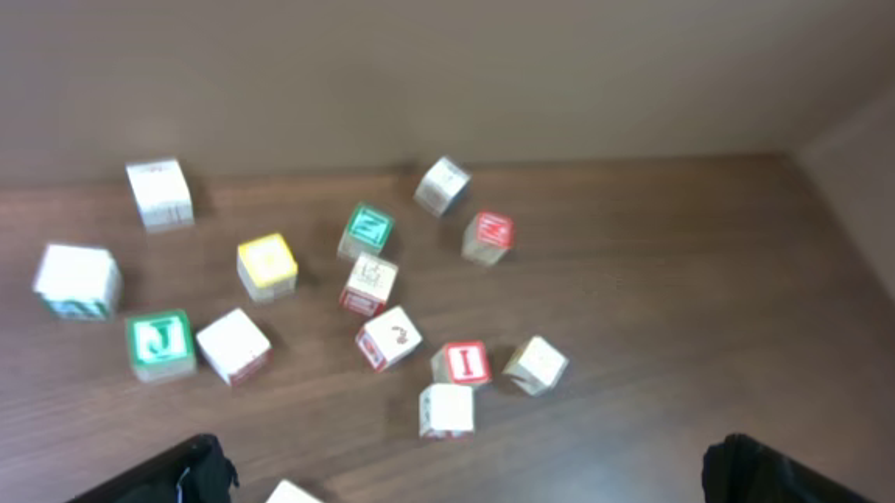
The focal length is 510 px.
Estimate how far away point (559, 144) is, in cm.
52.8
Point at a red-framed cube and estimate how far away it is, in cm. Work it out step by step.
Position in the image: (461, 366)
Opposite edges: (431, 364), (487, 364)
Apparent size = 487 - 431 = 56 px
Physical size ≈ 4.2 cm
Distance = focal length * physical size / apparent size = 510 * 4.2 / 56 = 38.2 cm
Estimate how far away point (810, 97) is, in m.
0.645
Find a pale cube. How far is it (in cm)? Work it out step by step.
Position in the image: (537, 365)
Opposite edges: (517, 351), (556, 381)
Apparent size = sqrt((556 - 517)^2 + (381 - 351)^2) = 49 px
Physical size ≈ 3.9 cm
Distance = focal length * physical size / apparent size = 510 * 3.9 / 49 = 40.6 cm
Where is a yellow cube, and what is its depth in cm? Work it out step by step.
Position in the image: (266, 265)
Opposite edges: (255, 240), (278, 295)
Apparent size = sqrt((278 - 255)^2 + (295 - 240)^2) = 60 px
Physical size ≈ 4.1 cm
Distance = focal length * physical size / apparent size = 510 * 4.1 / 60 = 34.9 cm
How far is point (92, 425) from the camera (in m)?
0.290
